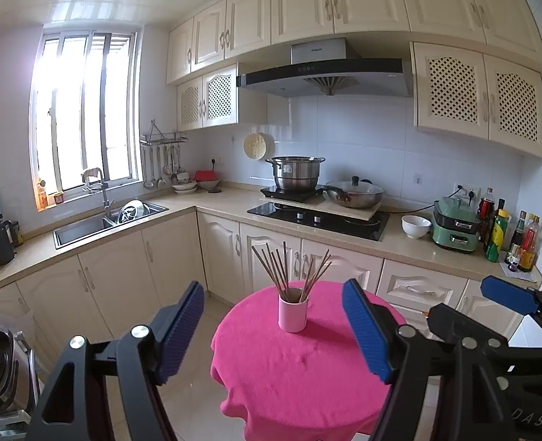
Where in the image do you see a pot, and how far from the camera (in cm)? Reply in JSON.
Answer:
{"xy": [297, 174], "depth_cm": 127.8}

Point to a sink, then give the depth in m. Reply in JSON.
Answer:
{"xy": [90, 227], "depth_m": 1.241}

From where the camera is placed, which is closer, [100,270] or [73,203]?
[100,270]

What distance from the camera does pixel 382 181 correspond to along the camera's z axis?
4.375 feet

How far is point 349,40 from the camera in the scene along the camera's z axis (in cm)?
88.0

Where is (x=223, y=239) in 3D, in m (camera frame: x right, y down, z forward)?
(-0.303, 0.120, 1.477)

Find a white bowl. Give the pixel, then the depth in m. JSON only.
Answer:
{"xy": [416, 227], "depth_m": 0.932}

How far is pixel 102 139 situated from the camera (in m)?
1.405

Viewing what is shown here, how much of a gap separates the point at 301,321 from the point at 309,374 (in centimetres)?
16.1

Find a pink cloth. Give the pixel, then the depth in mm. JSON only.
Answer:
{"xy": [301, 373], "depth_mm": 471}

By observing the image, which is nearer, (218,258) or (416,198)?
(416,198)

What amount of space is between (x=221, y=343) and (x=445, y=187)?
1.379 m

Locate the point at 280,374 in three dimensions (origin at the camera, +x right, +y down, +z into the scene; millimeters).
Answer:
(23, 361, 471)

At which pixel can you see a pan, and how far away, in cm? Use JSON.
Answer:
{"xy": [354, 195], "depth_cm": 108.4}

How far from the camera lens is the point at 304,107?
1.493 m

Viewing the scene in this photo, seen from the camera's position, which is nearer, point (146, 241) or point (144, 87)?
point (146, 241)

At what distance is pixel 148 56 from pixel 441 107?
6.820 ft

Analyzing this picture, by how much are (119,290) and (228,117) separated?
51.78 inches

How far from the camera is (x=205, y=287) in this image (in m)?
1.741

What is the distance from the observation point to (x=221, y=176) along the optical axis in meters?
2.138

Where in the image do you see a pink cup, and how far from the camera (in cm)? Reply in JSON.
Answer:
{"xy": [292, 315], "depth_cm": 59.1}

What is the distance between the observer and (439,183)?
111.8cm

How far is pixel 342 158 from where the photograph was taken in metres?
1.449
